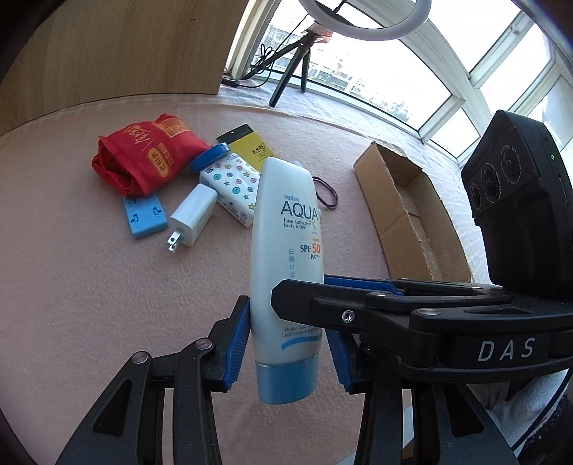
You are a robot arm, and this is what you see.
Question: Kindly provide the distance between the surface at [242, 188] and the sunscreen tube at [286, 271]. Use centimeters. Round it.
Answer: Approximately 13 cm.

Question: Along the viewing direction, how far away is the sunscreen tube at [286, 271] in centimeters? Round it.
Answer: Approximately 11 cm.

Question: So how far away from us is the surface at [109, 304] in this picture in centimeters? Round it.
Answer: Approximately 14 cm.

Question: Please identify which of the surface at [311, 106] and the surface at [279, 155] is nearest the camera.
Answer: The surface at [279, 155].

